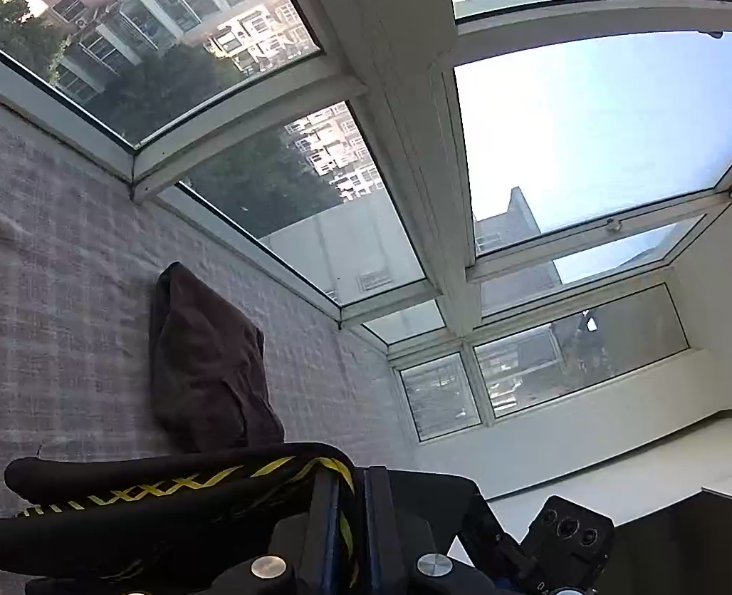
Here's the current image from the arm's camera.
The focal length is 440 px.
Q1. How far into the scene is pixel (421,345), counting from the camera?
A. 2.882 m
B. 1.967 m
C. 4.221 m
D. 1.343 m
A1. B

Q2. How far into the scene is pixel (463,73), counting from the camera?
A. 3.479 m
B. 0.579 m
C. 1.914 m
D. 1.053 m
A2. B

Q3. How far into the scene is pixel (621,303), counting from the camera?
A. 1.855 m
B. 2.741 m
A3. A

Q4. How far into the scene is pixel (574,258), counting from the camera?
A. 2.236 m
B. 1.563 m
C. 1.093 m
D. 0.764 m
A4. B

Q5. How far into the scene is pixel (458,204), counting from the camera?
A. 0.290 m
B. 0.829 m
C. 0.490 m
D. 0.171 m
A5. B

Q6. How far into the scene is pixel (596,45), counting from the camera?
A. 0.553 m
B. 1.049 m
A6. A

